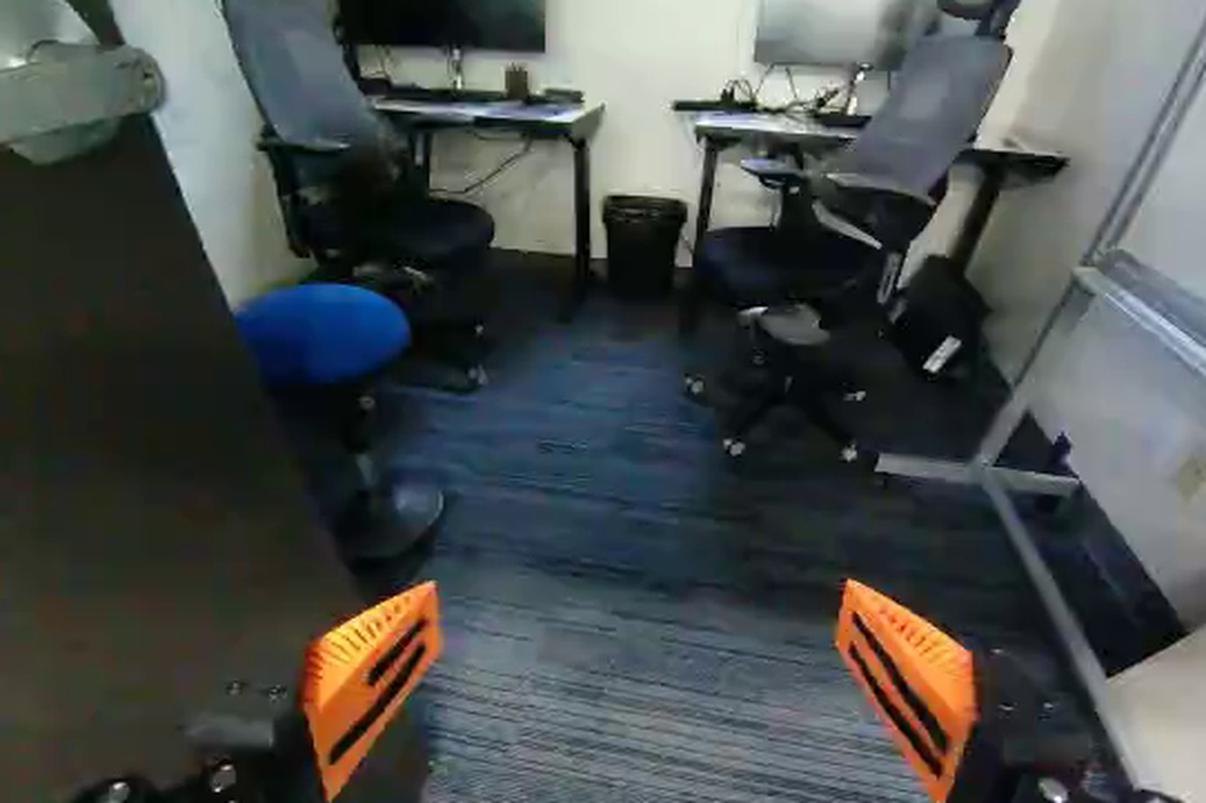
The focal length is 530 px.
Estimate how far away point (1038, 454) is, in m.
1.607
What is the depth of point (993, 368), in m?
1.990
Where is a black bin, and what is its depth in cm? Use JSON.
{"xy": [644, 239], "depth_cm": 236.3}
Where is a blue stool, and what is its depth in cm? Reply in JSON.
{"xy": [321, 336], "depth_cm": 95.5}
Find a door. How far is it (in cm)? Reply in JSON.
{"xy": [96, 497], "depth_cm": 30.9}
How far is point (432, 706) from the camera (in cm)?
101.1
